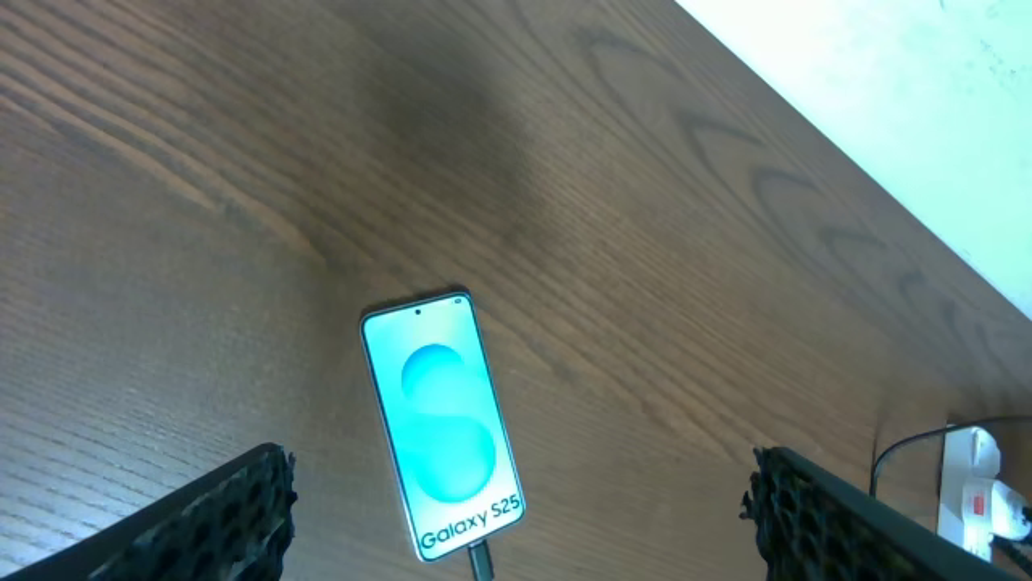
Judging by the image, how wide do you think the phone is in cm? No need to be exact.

about 7 centimeters

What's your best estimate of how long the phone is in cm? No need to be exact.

about 15 centimeters

